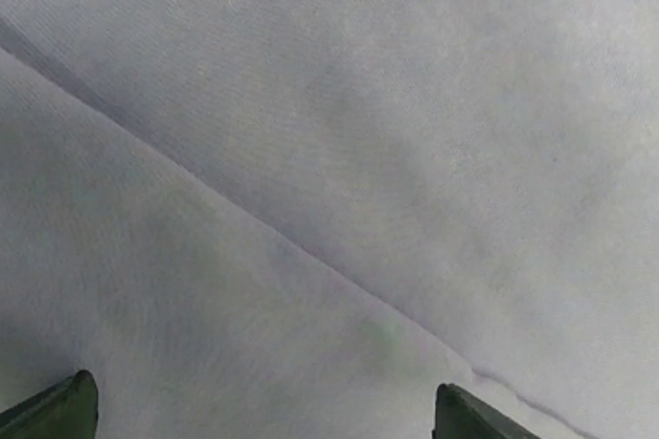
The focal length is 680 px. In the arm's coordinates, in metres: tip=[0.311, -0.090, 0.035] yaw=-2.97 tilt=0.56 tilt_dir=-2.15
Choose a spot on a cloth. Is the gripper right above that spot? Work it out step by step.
Cloth: at (344, 157)
Spot straight below the gripper: (228, 344)
Error right in the picture ≈ 0.029 m
Error up in the picture ≈ 0.046 m
Picture right, in the arm's axes = (cos(yaw), sin(yaw)) = (cos(-2.97), sin(-2.97)) = (-0.985, -0.171)
Picture up, in the arm's axes = (-sin(yaw), cos(yaw)) = (0.171, -0.985)
Move = error right × picture right + error up × picture up = 0.029 × (-0.985, -0.171) + 0.046 × (0.171, -0.985) = (-0.021, -0.050) m
Goal = tip + move = (0.311, -0.090) + (-0.021, -0.050) = (0.290, -0.140) m
Length of the move = √((-0.021)² + (-0.050)²) = 0.054 m
Lined up (within 0.02 m)? 0.054 ≥ 0.02, so no
